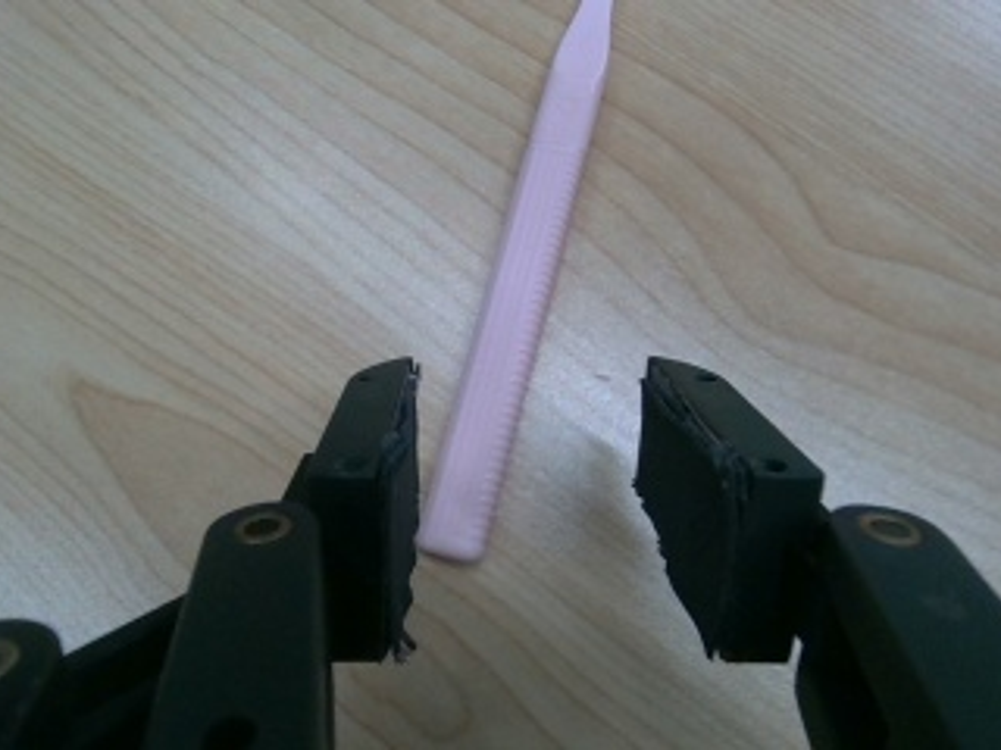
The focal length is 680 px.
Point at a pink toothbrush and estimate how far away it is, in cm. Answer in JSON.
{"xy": [483, 426], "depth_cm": 13.4}
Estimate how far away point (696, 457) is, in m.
0.080
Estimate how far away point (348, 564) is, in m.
0.073
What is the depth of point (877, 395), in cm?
13.2
